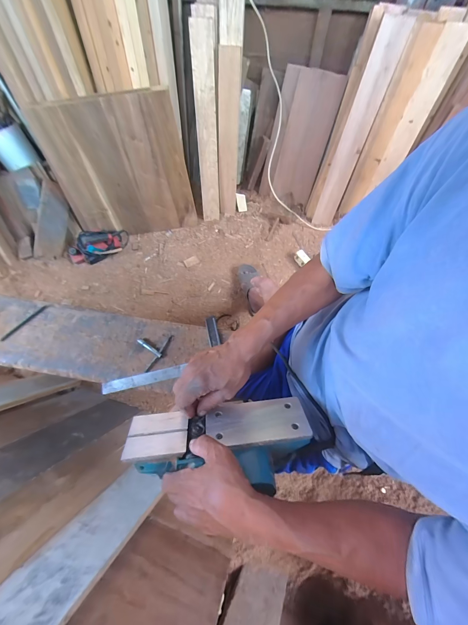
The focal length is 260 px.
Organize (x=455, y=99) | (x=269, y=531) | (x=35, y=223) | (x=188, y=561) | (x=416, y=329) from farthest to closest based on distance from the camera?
(x=35, y=223) > (x=455, y=99) > (x=188, y=561) > (x=269, y=531) > (x=416, y=329)

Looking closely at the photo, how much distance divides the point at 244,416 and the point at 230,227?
4.048ft

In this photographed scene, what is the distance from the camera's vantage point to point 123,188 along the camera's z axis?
4.247 ft

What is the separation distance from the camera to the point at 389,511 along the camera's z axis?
0.333 meters

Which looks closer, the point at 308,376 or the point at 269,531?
the point at 269,531

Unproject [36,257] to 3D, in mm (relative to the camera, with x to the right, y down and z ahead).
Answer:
(-1043, -290, 1381)

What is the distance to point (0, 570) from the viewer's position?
1.432 ft

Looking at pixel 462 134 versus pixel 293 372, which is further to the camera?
pixel 293 372

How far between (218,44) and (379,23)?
22.96 inches

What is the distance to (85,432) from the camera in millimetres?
856

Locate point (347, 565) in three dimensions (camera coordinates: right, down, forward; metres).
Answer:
(0.123, 0.275, 0.284)

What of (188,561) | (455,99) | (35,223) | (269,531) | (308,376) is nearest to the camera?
(269,531)

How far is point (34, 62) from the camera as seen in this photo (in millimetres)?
971

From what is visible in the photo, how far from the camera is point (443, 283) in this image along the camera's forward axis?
212mm

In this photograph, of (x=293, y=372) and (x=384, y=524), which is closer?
(x=384, y=524)

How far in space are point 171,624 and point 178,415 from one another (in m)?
0.398

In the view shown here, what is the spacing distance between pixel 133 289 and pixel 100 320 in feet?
2.385

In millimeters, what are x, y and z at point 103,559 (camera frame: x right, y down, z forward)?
(-248, 469, 496)

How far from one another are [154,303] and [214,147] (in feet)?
2.645

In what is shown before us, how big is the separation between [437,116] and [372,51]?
1.318ft

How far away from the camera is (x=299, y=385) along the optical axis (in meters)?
0.482

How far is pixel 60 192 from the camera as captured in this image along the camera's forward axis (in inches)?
53.33

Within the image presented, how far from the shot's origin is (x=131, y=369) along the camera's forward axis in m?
0.646
